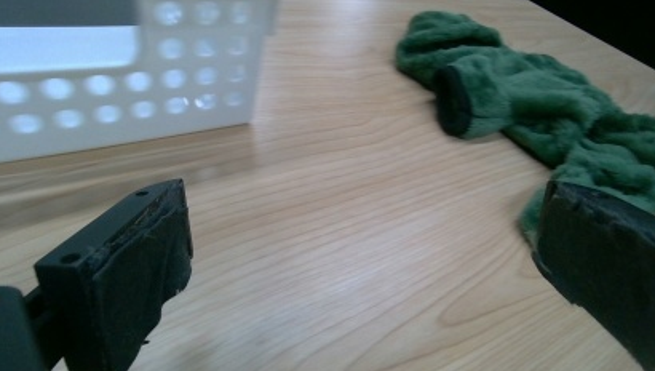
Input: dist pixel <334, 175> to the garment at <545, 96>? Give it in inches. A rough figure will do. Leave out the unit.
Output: 7
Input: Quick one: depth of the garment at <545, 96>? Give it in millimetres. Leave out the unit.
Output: 252
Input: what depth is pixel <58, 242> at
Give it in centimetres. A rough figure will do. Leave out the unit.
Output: 13
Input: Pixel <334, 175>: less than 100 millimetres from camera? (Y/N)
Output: N
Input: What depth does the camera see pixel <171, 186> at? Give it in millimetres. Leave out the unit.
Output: 79
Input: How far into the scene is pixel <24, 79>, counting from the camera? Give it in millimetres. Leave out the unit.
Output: 130
